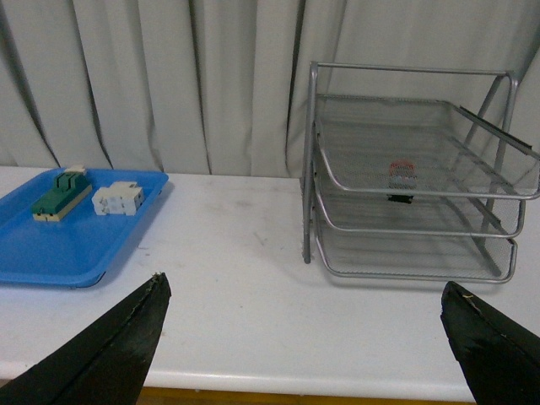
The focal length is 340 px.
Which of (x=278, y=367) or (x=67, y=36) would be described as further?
(x=67, y=36)

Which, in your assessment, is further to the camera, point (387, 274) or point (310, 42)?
point (310, 42)

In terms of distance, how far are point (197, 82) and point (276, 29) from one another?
0.569 ft

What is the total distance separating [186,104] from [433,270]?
517 mm

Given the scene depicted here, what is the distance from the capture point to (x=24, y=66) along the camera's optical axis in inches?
23.96

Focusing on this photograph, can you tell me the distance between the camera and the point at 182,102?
2.109 ft

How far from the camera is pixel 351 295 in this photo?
44.6cm

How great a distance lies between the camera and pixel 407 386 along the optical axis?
0.342 meters

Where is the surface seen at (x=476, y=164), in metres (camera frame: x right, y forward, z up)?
(0.363, 0.588, 0.075)

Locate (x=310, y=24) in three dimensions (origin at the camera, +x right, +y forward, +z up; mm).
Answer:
(68, 562, 307)

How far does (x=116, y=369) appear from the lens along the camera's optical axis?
7.3 centimetres

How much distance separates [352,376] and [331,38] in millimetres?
520

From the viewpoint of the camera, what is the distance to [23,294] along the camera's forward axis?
1.430 feet

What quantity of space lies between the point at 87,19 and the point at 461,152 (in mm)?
706

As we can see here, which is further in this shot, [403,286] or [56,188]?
[56,188]

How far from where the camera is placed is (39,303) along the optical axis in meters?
0.424

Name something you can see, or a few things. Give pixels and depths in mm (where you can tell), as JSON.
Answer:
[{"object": "white block", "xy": [116, 199], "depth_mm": 583}, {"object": "green-and-beige block", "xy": [59, 192], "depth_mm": 604}, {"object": "flat blue tray", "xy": [59, 245], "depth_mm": 523}, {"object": "rack", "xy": [405, 168]}]

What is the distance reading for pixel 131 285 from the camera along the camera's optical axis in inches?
17.88
